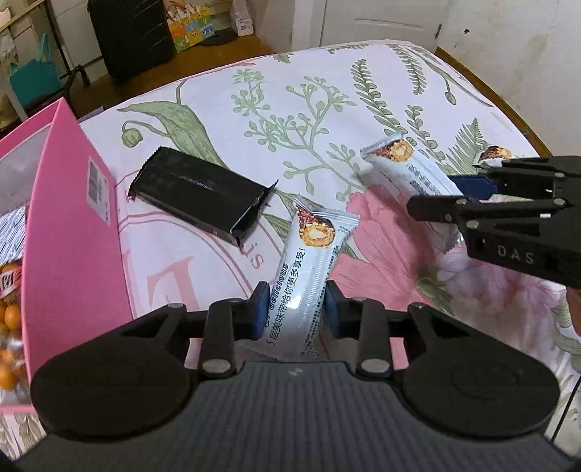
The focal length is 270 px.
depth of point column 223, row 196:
19.8 cm
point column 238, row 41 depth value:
125.8 cm
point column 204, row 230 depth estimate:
19.9 cm
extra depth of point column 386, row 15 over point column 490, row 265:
81.7 cm
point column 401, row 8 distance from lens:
98.2 cm
